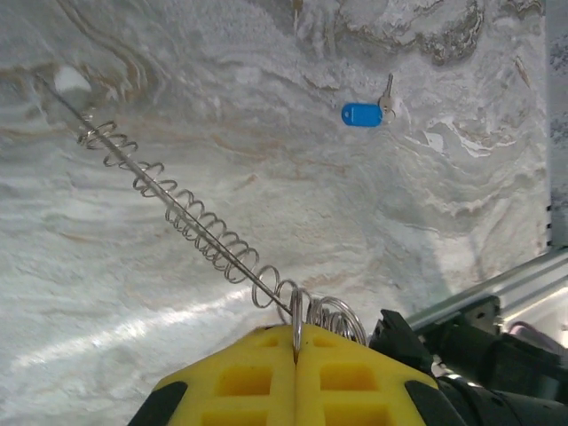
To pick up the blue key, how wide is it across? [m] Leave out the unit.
0.022

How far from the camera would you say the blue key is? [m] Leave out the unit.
0.347

